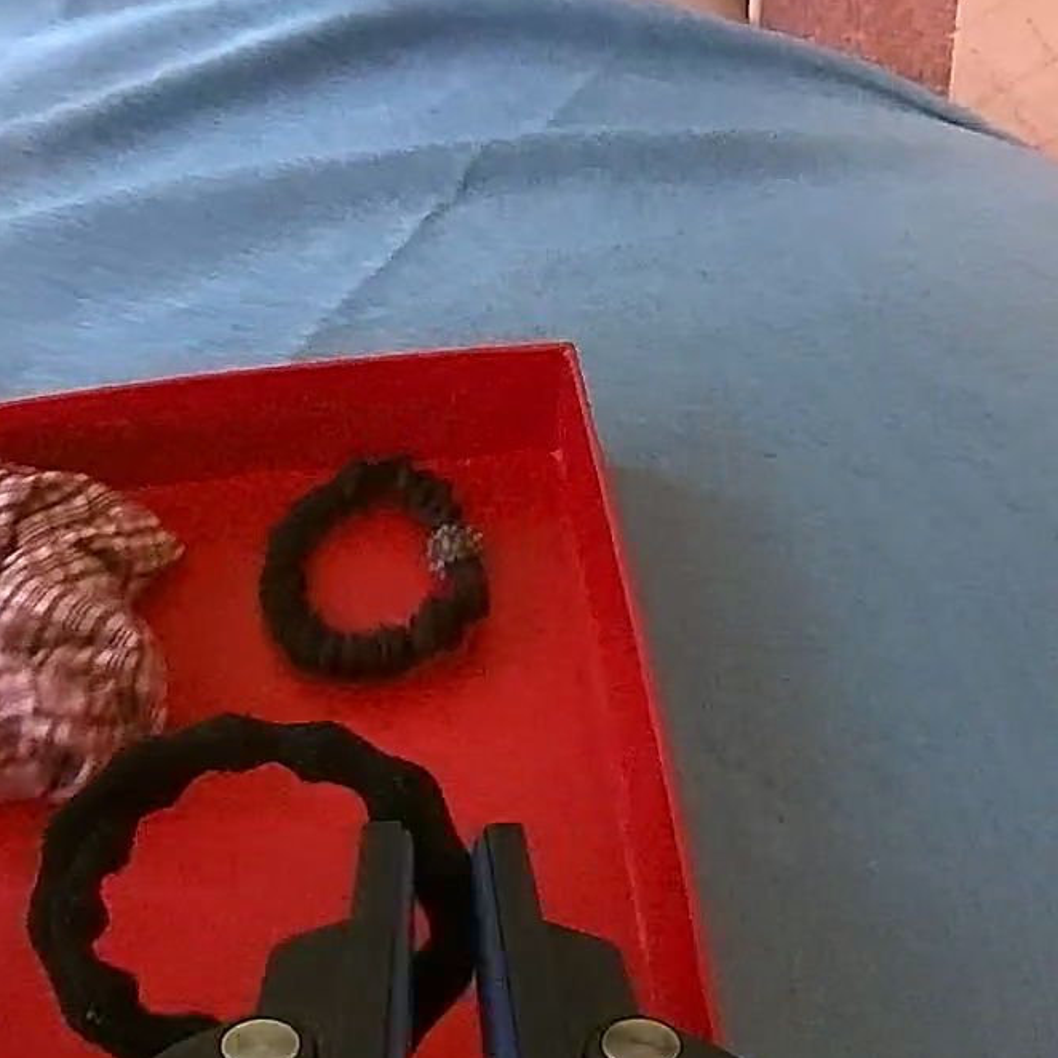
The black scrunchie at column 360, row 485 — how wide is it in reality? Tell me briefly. For the black scrunchie at column 360, row 485, the width is 5.0 cm.
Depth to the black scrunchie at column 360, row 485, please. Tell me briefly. The black scrunchie at column 360, row 485 lies at roughly 23.3 cm from the camera.
